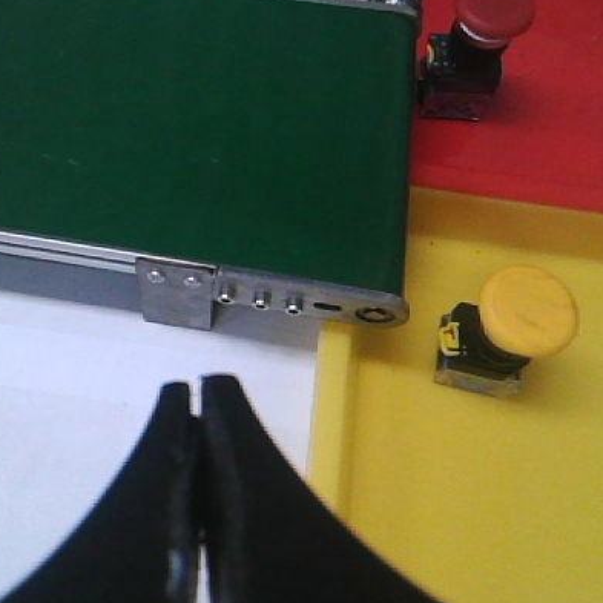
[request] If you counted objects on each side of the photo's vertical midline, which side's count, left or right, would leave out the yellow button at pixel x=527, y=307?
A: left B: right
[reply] A
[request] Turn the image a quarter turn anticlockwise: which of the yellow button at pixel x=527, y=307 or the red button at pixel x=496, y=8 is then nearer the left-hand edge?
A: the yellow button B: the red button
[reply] B
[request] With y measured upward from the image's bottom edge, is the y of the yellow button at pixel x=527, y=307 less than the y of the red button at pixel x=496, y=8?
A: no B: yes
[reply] B
